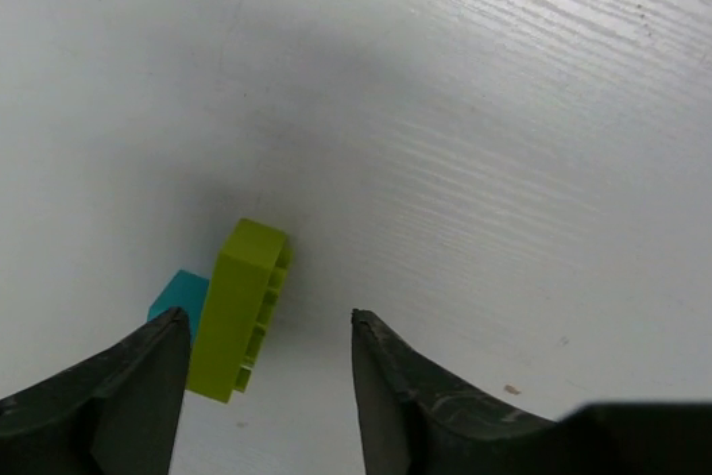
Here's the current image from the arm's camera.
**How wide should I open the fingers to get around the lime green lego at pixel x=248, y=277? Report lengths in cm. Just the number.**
2.5

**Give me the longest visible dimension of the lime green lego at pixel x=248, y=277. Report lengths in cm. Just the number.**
6.9

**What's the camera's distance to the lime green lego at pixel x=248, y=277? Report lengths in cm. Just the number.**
18.1

